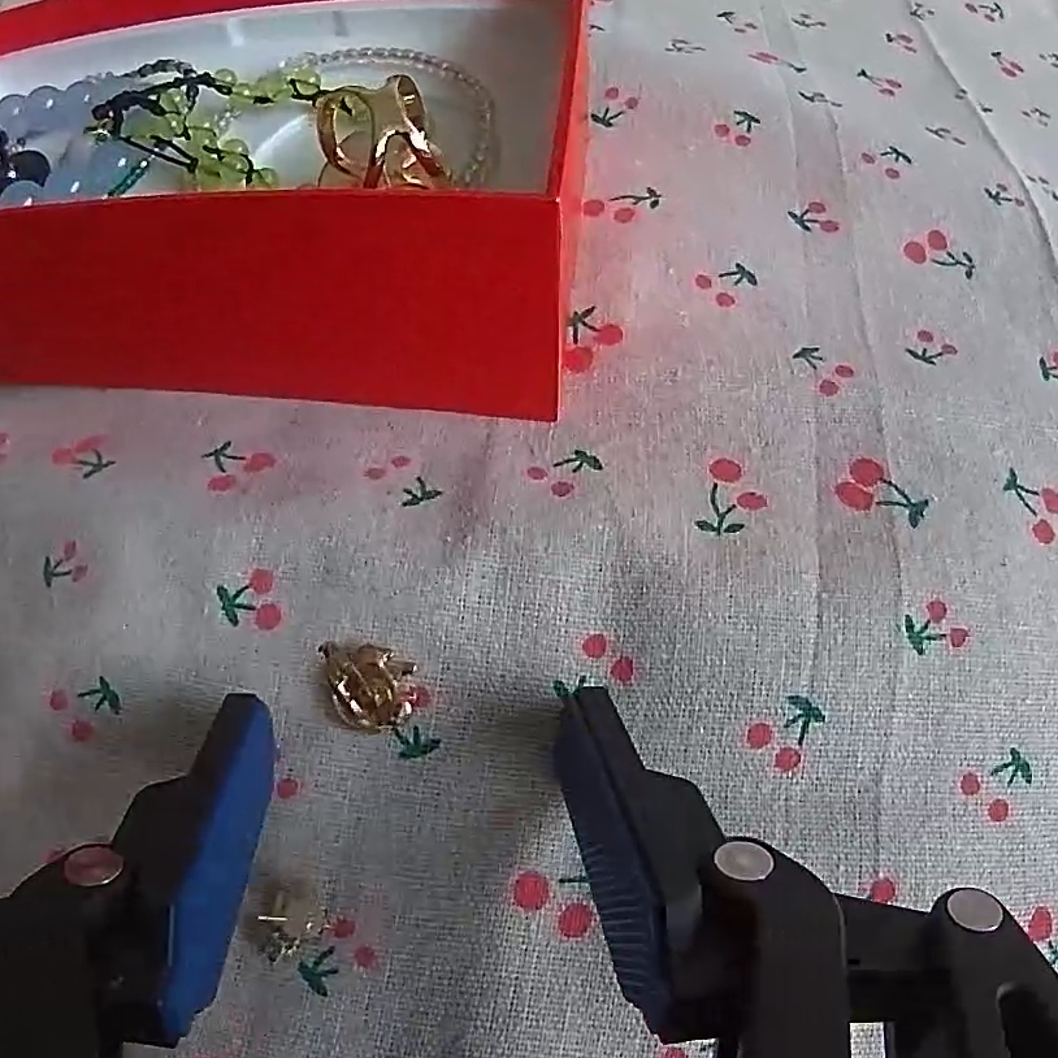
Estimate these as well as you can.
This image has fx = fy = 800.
Suppose the photo fades out column by column, beginning on the right. Is the gold charm gone before the middle of the picture?
=> No.
If this photo were printed on thin paper and viewed from the back against a light, which side would the gold charm be on, left or right?
=> Right.
